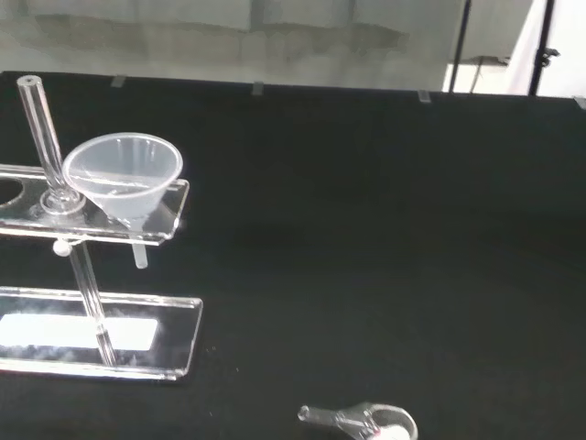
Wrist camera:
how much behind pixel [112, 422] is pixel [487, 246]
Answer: 20.1 centimeters.
